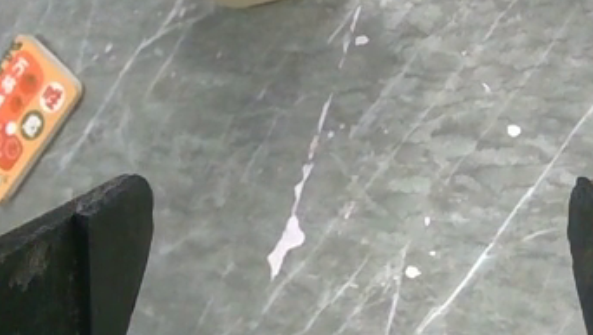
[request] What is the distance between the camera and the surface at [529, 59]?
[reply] around 0.399 metres
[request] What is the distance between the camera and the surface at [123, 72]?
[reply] around 0.550 metres
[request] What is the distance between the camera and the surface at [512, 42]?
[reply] around 0.405 metres
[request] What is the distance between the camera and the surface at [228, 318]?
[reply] around 0.471 metres
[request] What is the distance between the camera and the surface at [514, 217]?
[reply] around 0.390 metres
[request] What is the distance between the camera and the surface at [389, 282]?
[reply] around 0.421 metres
